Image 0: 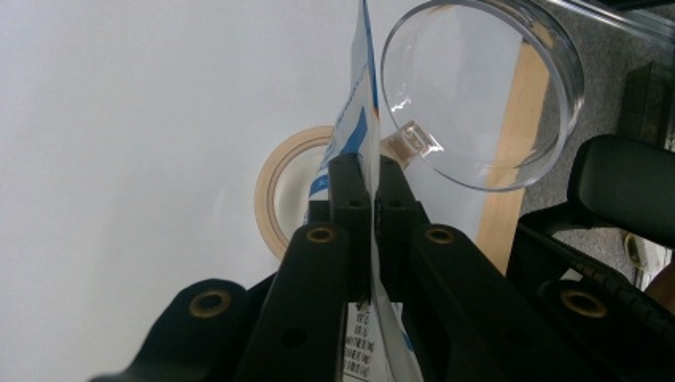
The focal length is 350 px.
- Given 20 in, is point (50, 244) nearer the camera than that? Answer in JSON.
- {"answer": true}
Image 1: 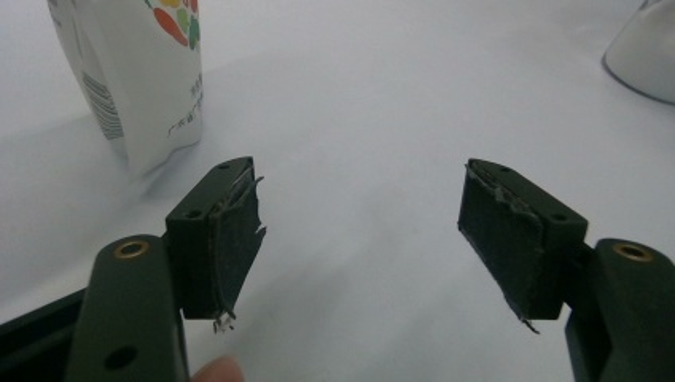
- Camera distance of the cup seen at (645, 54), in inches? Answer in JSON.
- {"answer_in": 9.6}
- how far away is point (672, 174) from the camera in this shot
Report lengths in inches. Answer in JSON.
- {"answer_in": 7.9}
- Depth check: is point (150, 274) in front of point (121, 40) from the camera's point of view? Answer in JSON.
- {"answer": true}
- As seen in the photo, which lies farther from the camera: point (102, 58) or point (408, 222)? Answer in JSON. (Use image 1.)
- {"answer": "point (408, 222)"}
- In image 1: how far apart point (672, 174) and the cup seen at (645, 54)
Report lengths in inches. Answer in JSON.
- {"answer_in": 4.0}
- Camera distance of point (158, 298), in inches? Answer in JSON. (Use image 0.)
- {"answer_in": 9.7}
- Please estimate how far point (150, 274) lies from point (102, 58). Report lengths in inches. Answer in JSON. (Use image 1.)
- {"answer_in": 3.3}
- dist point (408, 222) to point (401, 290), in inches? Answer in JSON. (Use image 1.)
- {"answer_in": 1.3}
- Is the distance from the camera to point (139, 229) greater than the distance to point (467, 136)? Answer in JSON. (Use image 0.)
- {"answer": false}
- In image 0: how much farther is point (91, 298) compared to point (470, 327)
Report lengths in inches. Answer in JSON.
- {"answer_in": 7.3}
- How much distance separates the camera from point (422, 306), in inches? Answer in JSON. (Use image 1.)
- {"answer_in": 5.2}
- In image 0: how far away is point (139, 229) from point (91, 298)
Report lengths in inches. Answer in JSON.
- {"answer_in": 2.2}
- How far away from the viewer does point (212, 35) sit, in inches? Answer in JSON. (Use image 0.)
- {"answer_in": 10.7}
